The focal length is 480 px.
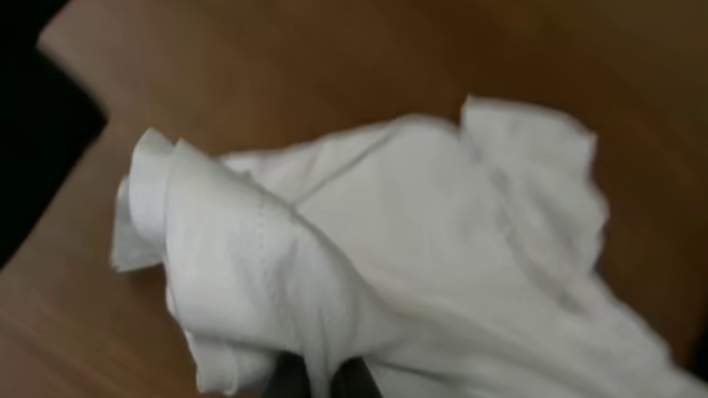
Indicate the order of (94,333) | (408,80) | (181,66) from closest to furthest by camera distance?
(94,333), (181,66), (408,80)

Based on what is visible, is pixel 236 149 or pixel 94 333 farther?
pixel 236 149

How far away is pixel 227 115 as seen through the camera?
14.85 inches

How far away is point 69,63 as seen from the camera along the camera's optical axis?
33.6cm

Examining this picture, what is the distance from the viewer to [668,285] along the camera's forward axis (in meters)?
0.55

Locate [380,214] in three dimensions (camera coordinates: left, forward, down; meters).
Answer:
(-0.022, 0.405, 0.013)

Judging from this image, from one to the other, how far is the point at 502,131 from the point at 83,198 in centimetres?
36.2

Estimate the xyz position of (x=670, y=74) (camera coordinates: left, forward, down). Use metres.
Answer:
(-0.365, 0.575, -0.144)

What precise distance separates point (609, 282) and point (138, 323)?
453mm

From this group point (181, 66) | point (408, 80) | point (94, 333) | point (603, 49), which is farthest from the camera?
point (603, 49)

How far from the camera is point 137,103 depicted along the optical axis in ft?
1.16

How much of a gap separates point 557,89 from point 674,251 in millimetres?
230

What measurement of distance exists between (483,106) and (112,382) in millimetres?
389

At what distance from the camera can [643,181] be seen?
0.54 metres

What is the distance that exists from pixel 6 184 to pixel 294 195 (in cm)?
20.0

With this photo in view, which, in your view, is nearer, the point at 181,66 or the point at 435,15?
the point at 181,66

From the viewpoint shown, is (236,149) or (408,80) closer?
(236,149)

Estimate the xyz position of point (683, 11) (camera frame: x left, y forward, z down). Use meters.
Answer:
(-0.393, 0.594, -0.225)

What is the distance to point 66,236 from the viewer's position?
327 millimetres

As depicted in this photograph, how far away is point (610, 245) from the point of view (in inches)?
20.36

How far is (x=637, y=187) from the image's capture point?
54.0 cm

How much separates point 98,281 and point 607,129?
51.3cm

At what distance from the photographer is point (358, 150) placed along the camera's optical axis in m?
0.41
